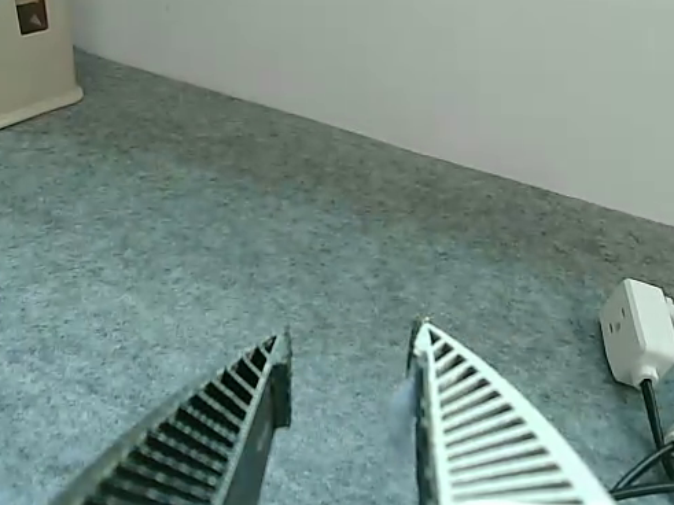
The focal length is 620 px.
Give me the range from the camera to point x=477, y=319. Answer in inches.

I'd estimate 13 inches.

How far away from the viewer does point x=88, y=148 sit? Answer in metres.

Looks like 0.44 metres.

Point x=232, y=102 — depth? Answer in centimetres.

About 54 centimetres from the camera.

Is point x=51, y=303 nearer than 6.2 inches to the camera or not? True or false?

false

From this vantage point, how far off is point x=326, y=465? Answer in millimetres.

246 millimetres or so.

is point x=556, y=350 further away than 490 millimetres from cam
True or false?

false

